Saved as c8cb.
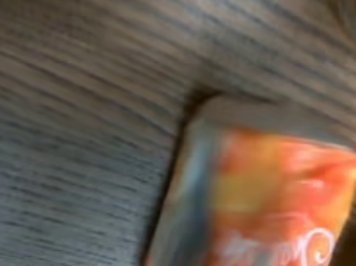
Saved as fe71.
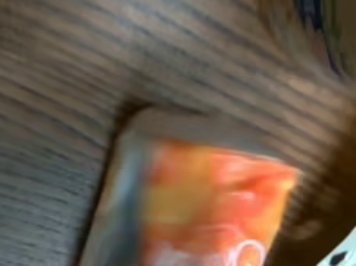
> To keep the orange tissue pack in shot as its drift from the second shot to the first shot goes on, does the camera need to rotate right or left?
right
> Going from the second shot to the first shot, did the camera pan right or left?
left
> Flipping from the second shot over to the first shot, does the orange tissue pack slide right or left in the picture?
right
